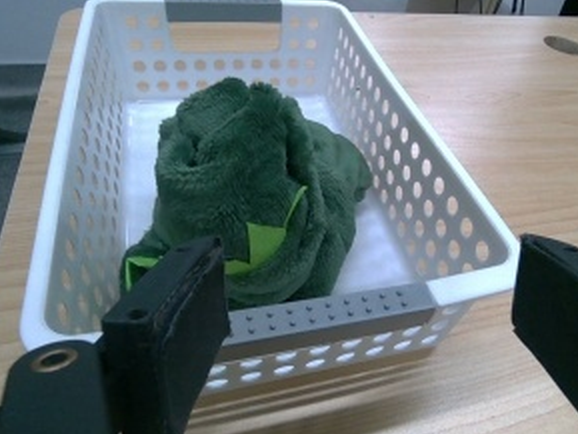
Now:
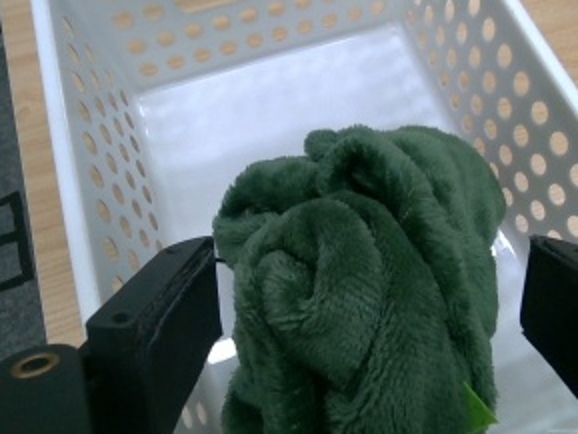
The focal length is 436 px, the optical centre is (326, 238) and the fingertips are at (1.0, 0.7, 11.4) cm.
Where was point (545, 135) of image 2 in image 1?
[397, 133]
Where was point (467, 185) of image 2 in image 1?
[341, 153]
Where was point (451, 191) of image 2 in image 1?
[325, 146]
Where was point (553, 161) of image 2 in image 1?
[402, 149]
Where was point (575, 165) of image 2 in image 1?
[411, 143]
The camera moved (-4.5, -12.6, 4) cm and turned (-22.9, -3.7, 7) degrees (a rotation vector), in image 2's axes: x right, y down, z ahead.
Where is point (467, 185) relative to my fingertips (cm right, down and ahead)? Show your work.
Same point in image 1: (341, 153)
Lens distortion: small
Without the rotation = (341, 153) rotated by (22.9, 3.7, -7) degrees = (350, -59)
Shift in y = -59 - 185 = -244 px
Pixels from centre = -59 - 238 = -297 px
Depth = (focal length * move down - pixels from centre * move ahead) / shift = (436 * (-12.6) - (-297) * 4) / (-244) = (-5493.6 - (-1188)) / (-244) = -4305.6 / (-244) = 17.6 cm
Right of the camera = (x - centre x) * depth / focal length = (467 - 326) * 17.6 / 436 = 5.7 cm
Down from the camera = (y - centre y) * depth / focal length = (185 - 238) * 17.6 / 436 = -2.1 cm
Offset = (right, down, depth) - fingertips = (5.7, -2.1, 17.6) - (1.0, 0.7, 11.4) = (4.7, -2.8, 6.2) cm
If I closed now, would that point be between the fingertips? no
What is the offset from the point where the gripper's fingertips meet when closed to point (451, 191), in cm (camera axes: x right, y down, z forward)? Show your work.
Same point in image 1: (325, 146)
Lens distortion: small
Without the rotation = (325, 146) rotated by (22.9, 3.7, -7) degrees = (330, -66)
Shift in y = -66 - 191 = -257 px
Pixels from centre = -66 - 238 = -304 px
Depth = (focal length * move down - pixels from centre * move ahead) / shift = (436 * (-12.6) - (-304) * 4) / (-257) = (-5493.6 - (-1216)) / (-257) = -4277.6 / (-257) = 16.6 cm
Right of the camera = (x - centre x) * depth / focal length = (451 - 326) * 16.6 / 436 = 4.8 cm
Down from the camera = (y - centre y) * depth / focal length = (191 - 238) * 16.6 / 436 = -1.8 cm
Offset = (right, down, depth) - fingertips = (4.8, -1.8, 16.6) - (1.0, 0.7, 11.4) = (3.8, -2.5, 5.2) cm
If I closed now, would that point be between the fingertips? no
